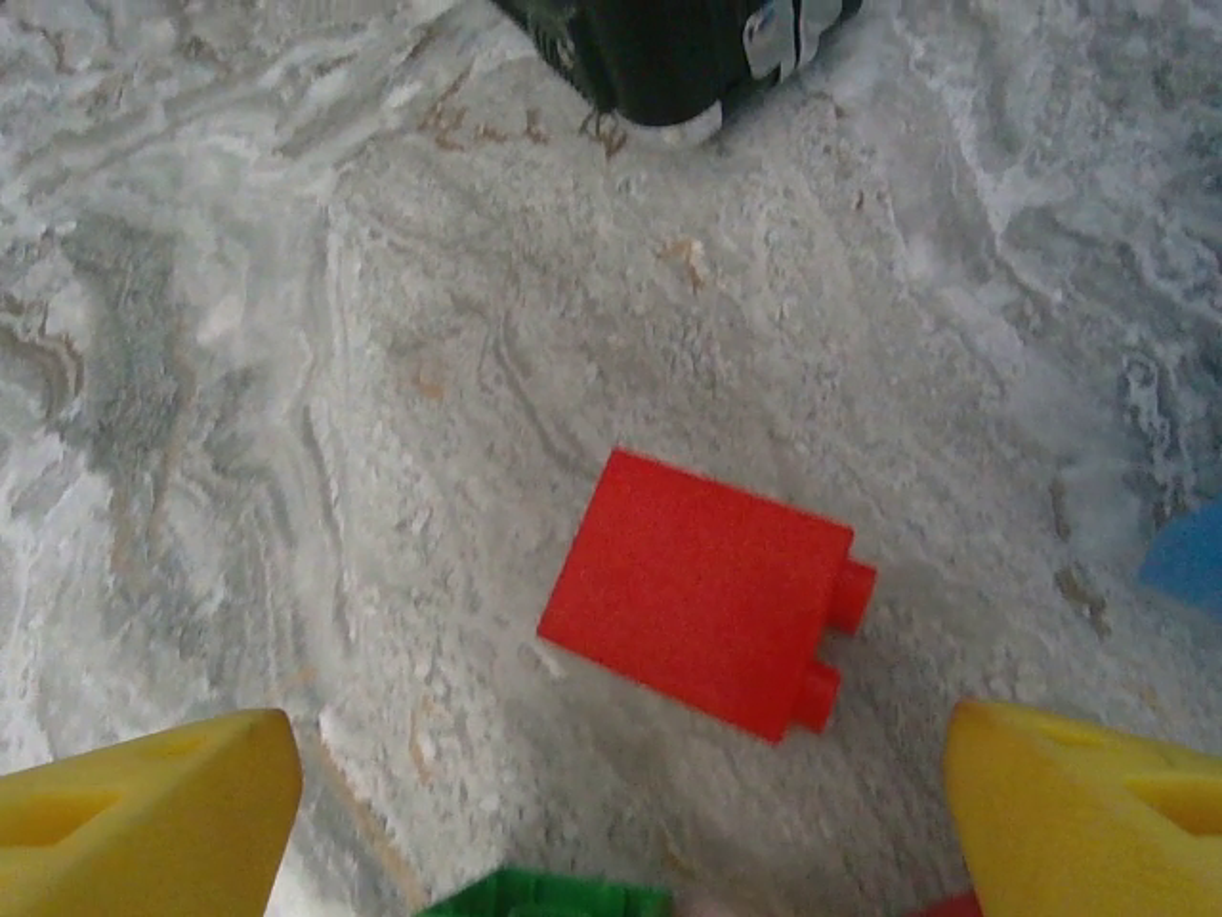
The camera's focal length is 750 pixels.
Prompt: Determine the physical width of the red lego seen at 701,587. I need it in cm. A rough figure will do. Spell it out.
Response: Four centimetres

Prompt: I'd like the distance from the camera to the red lego seen at 701,587. I need it in cm. A rough figure will do. Spell it out.
Response: Eleven centimetres

